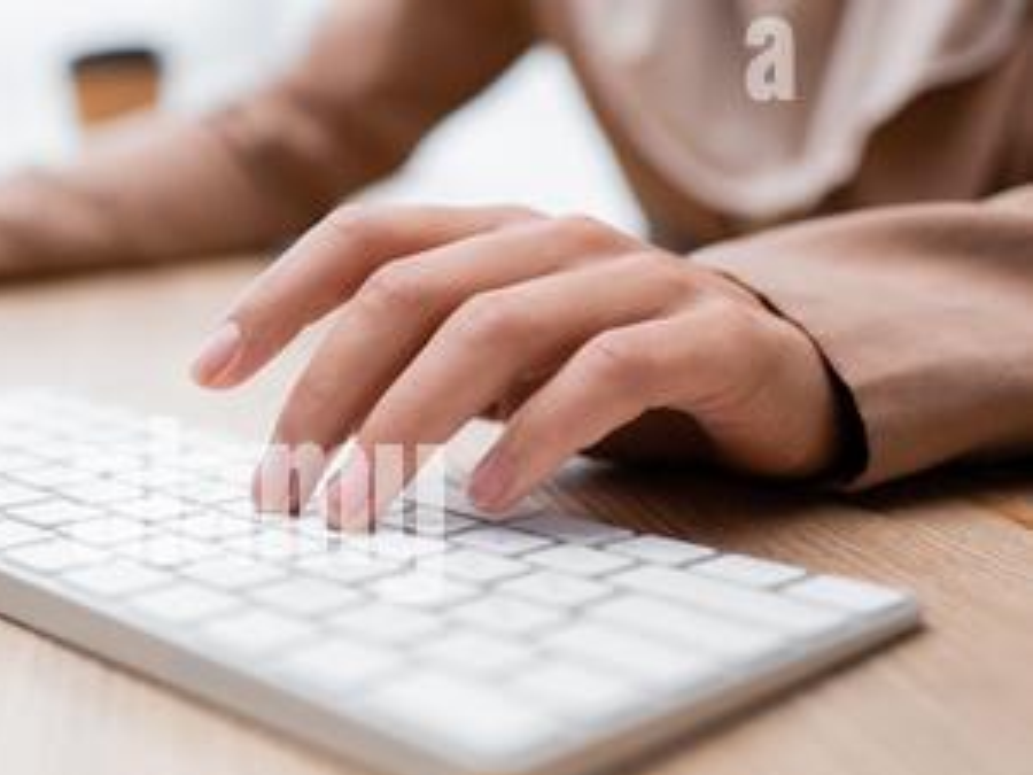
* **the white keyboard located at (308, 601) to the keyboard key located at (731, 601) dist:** 9cm
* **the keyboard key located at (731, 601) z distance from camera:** 45cm
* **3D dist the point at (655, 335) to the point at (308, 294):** 9cm
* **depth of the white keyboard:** 44cm
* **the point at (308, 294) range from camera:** 55cm
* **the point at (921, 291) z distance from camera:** 56cm
